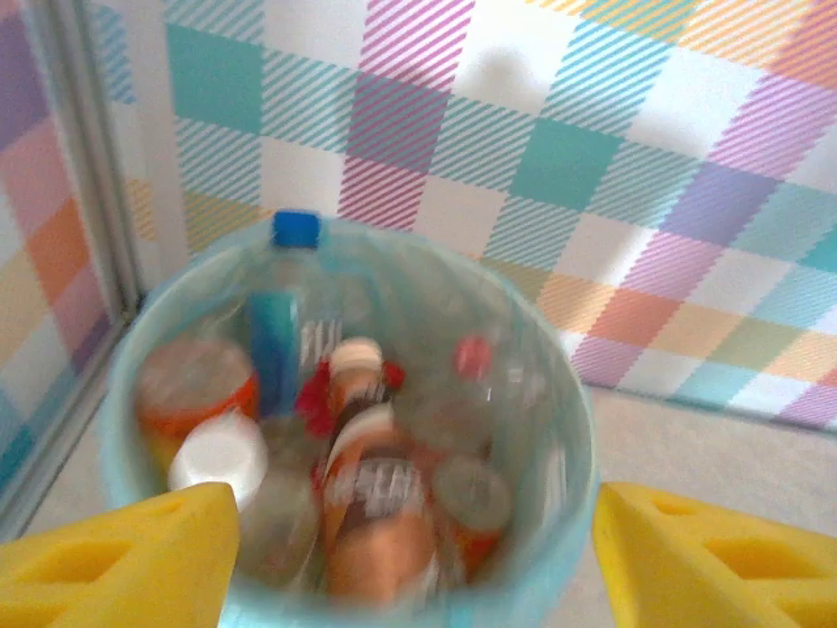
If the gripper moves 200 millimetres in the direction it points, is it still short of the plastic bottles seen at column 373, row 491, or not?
no

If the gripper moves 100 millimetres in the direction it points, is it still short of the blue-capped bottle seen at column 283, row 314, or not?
yes

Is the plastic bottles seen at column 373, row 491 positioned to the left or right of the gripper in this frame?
left

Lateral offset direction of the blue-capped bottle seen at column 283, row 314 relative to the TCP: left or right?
left

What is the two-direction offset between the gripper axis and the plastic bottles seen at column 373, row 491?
19 millimetres left, 113 millimetres down

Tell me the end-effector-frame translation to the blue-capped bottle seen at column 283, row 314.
88 millimetres left, 81 millimetres down, 249 millimetres forward

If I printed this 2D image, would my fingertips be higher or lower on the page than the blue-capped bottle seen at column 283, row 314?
lower

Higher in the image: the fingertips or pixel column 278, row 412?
pixel column 278, row 412

